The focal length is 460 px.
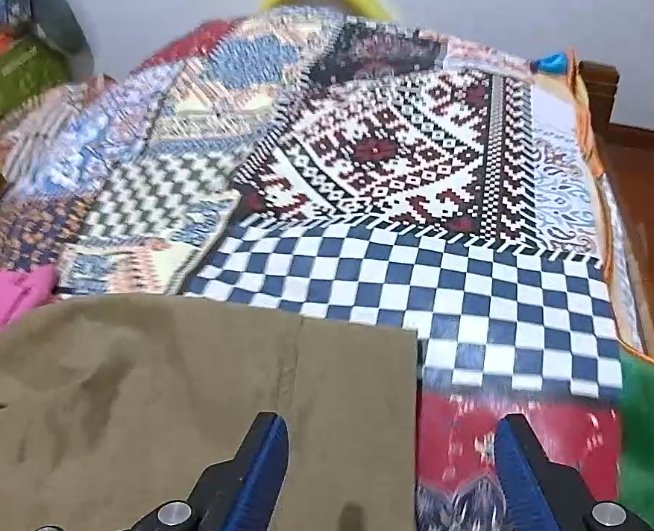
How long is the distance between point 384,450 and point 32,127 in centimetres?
102.6

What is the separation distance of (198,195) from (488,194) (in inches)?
10.20

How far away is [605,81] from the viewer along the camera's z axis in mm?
606

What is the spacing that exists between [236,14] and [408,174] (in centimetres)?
124.9

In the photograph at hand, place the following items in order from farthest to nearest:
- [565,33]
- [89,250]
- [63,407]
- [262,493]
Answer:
[565,33] → [89,250] → [63,407] → [262,493]

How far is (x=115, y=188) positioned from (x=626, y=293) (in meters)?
0.537

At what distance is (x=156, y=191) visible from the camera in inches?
17.29

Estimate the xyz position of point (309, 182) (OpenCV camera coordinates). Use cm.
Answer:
(-1.4, -6.3, 34.7)

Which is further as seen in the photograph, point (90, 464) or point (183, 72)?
point (183, 72)

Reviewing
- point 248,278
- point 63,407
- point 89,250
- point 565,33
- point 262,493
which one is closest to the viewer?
point 262,493

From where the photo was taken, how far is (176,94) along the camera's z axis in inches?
19.84

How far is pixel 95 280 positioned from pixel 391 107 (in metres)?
0.274

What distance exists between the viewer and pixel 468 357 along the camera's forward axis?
221 mm

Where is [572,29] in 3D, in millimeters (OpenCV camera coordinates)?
(680, -717, 1081)

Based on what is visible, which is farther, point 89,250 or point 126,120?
point 126,120

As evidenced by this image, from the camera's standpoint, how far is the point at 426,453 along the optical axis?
0.635 ft

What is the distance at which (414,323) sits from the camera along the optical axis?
24.0 cm

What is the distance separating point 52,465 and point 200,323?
0.110 m

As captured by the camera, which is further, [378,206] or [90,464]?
[378,206]

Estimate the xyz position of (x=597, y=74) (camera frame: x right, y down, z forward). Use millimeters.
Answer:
(420, -325, 606)

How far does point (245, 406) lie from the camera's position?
203mm

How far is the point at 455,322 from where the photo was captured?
234 millimetres

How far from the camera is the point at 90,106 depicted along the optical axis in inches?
23.08
